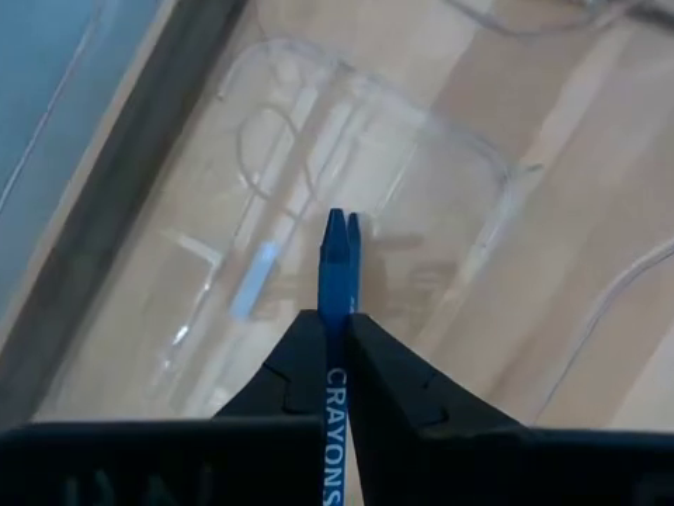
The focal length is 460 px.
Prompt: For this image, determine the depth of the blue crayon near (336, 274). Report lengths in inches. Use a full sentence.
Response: The camera is separated from the blue crayon near (336, 274) by 4.1 inches.

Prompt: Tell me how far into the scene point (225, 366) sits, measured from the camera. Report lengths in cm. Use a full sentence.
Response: The depth of point (225, 366) is 21.6 centimetres.

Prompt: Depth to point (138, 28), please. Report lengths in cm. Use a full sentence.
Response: Measured from the camera, point (138, 28) is 19.8 centimetres away.

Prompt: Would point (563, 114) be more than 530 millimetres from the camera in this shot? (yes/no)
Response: no

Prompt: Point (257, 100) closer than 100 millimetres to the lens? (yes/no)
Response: no

